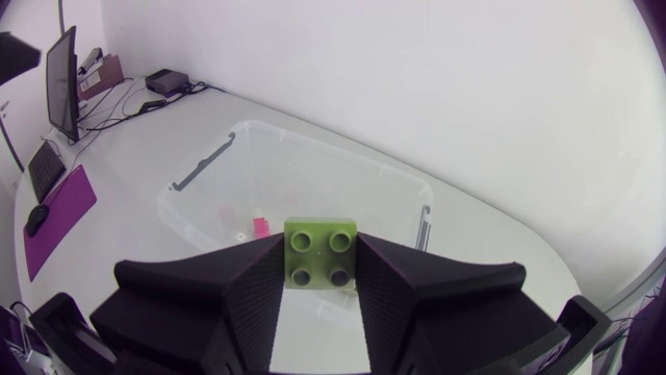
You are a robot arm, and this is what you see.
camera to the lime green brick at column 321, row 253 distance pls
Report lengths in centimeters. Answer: Roughly 9.7 cm.
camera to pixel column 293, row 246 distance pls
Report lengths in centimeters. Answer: Roughly 9.5 cm.
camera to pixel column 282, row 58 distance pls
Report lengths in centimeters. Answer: Roughly 58.4 cm.
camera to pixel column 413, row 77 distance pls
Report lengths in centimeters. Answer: Roughly 44.7 cm.
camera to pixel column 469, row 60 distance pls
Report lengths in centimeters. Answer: Roughly 36.0 cm.
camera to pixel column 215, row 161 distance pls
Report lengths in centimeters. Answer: Roughly 29.3 cm.
